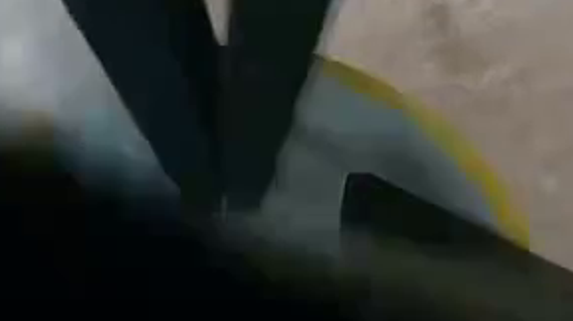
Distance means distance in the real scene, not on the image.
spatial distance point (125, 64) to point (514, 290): 5 centimeters.
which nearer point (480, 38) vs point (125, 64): Point (125, 64).
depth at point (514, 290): 7 centimeters.
